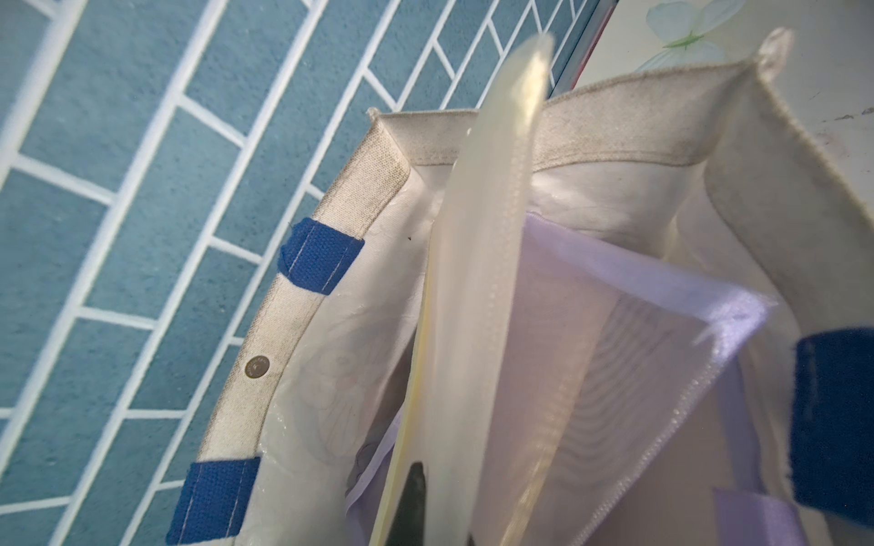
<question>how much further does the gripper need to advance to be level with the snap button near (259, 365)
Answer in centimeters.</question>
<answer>Approx. 8.0cm.</answer>
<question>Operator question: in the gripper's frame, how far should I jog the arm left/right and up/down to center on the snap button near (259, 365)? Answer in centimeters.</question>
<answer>It's 9.8cm to the left and 2.9cm down in the gripper's frame.</answer>
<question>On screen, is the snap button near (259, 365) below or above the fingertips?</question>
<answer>The snap button near (259, 365) appears above the fingertips in the picture.</answer>
